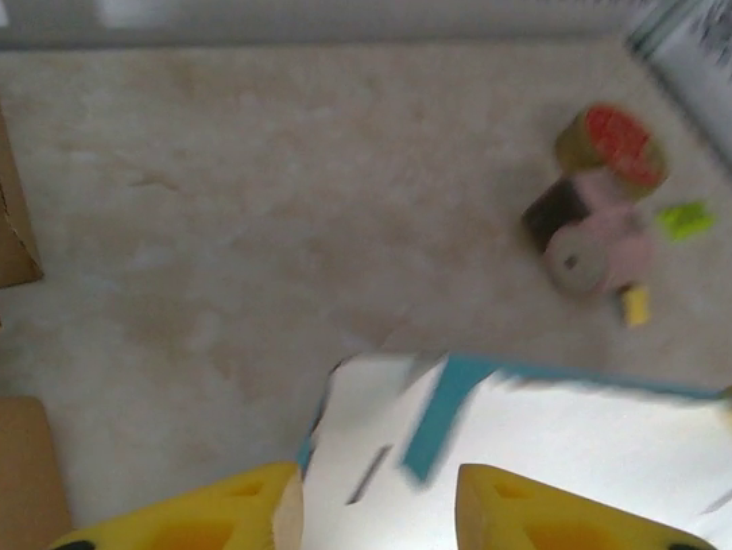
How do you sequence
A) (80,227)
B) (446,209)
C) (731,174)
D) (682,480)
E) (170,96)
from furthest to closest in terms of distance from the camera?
(731,174) → (446,209) → (170,96) → (80,227) → (682,480)

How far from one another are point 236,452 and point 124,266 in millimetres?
123

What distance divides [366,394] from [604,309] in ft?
1.098

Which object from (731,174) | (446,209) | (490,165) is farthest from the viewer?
(731,174)

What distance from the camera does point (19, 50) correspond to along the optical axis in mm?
367

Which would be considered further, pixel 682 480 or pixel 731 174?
pixel 731 174

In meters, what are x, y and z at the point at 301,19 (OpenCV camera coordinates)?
(-0.055, -0.217, 0.458)

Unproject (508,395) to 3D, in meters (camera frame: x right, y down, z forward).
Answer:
(0.039, 0.033, 0.144)

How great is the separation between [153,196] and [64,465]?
0.534 feet

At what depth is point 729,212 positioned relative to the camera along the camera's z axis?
1.837 ft

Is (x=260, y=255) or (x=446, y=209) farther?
(x=446, y=209)

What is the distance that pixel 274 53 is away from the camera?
1.420ft

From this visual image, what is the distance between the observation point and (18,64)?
0.344 meters

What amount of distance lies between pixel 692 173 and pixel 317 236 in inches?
17.73

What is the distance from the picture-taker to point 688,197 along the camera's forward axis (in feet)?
1.789

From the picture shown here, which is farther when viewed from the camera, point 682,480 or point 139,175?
point 139,175

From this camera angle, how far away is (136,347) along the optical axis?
0.931 feet

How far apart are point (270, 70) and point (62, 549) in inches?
16.10

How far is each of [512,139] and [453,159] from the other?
0.079m

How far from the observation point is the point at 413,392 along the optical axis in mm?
149

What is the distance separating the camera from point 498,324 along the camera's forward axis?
377 mm

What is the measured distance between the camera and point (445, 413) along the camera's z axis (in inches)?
5.74

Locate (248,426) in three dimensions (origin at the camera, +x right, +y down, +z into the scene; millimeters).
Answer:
(-63, 82, 283)
